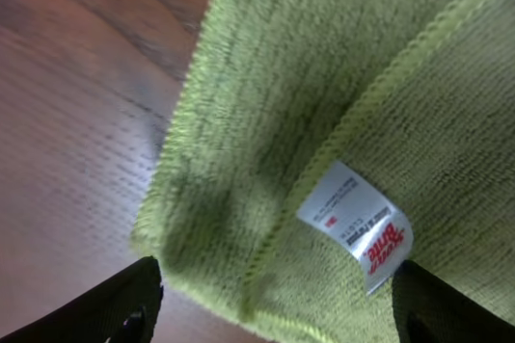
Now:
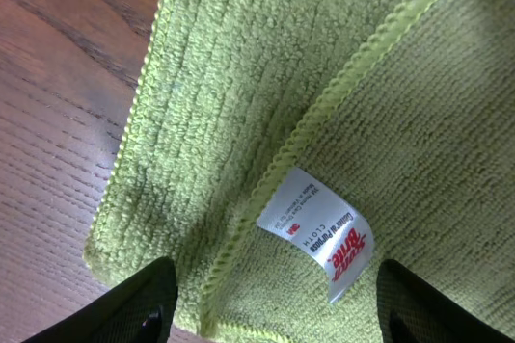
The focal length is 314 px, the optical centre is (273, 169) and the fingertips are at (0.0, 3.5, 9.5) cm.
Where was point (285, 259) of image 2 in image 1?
[321, 252]
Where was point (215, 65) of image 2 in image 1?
[261, 61]
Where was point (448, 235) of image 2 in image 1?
[488, 233]
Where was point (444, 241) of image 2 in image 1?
[482, 239]
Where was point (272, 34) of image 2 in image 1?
[319, 32]
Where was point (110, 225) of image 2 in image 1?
[155, 213]
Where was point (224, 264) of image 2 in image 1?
[264, 253]
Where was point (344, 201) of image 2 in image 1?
[383, 196]
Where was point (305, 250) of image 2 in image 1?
[341, 244]
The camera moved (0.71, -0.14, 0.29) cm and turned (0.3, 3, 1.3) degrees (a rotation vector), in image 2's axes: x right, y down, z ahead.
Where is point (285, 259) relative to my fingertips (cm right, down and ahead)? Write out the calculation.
Same point in image 1: (321, 252)
Lens distortion: small
With the camera's turn undone = (321, 252) rotated by (-0.3, -3, -1.3) degrees = (306, 252)
Parallax in x = 306 − 285 = 21 px
Pixels from centre = 306 − 273 = 33 px
Depth = (focal length × move right − pixels from centre × move ahead) / parallax = (314 × 0.71 − 33 × 0.29) / 21 = (222.94 − 9.57) / 21 = 213.37 / 21 = 10.2 cm
Right of the camera = (x − centre x) × depth / focal length = (285 − 273) × 10.2 / 314 = 0.4 cm
Down from the camera = (y − centre y) × depth / focal length = (259 − 169) × 10.2 / 314 = 2.9 cm
Offset = (right, down, depth) − fingertips = (0.4, 2.9, 10.2) − (0.0, 3.5, 9.5) = (0.4, -0.6, 0.7) cm
Is that point where the fingertips would close? maybe
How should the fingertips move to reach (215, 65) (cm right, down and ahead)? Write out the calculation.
Same point in image 1: (261, 61)
Lens distortion: small
With the camera's turn undone = (261, 61) rotated by (-0.3, -3, -1.3) degrees = (242, 63)
Parallax in x = 242 − 215 = 27 px
Pixels from centre = 242 − 273 = -31 px
Depth = (focal length × move right − pixels from centre × move ahead) / parallax = (314 × 0.71 − (-31) × 0.29) / 27 = (222.94 − (-8.99)) / 27 = 231.93 / 27 = 8.6 cm
Right of the camera = (x − centre x) × depth / focal length = (215 − 273) × 8.6 / 314 = -1.6 cm
Down from the camera = (y − centre y) × depth / focal length = (65 − 169) × 8.6 / 314 = -2.8 cm
Offset = (right, down, depth) − fingertips = (-1.6, -2.8, 8.6) − (0.0, 3.5, 9.5) = (-1.6, -6.3, -0.9) cm
Is that point where the fingertips would close? no
